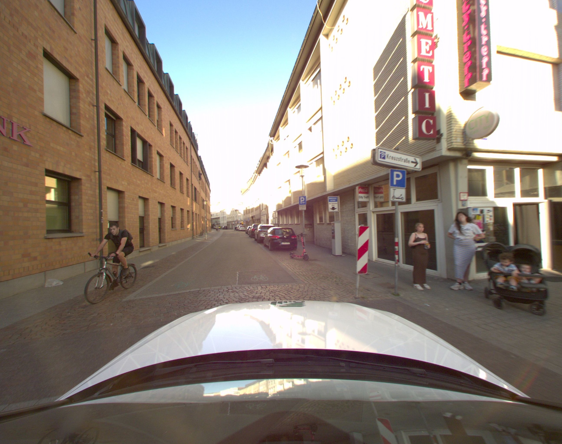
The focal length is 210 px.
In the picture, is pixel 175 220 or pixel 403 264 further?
pixel 175 220

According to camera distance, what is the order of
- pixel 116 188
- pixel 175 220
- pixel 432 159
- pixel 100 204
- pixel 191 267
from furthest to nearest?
pixel 175 220, pixel 116 188, pixel 100 204, pixel 191 267, pixel 432 159

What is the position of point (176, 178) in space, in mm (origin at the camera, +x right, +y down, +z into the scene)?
(-10417, -4032, 20252)

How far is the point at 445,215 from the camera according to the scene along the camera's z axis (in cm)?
559

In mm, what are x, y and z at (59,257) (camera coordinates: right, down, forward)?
(-7349, 1170, 6862)

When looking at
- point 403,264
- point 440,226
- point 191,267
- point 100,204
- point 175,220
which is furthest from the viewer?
point 175,220

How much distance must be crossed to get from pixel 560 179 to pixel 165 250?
18.6 metres

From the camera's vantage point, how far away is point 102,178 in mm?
8840

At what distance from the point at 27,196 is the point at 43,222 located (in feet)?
2.79

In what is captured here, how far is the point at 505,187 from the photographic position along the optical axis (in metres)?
7.03

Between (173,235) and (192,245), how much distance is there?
2.05m

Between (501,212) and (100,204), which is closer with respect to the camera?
(501,212)

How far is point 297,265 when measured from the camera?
8297 millimetres

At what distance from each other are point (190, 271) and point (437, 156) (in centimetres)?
805

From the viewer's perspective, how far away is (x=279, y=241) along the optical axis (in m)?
12.4

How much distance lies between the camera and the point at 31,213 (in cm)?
597

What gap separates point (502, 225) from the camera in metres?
5.88

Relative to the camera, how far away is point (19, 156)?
5.69 m

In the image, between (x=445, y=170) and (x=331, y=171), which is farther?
(x=331, y=171)

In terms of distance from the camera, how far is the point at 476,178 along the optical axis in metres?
21.3

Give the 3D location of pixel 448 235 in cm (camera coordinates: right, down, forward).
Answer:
(403, 37, 516)

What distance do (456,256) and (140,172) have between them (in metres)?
15.4

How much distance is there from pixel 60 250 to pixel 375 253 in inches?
438
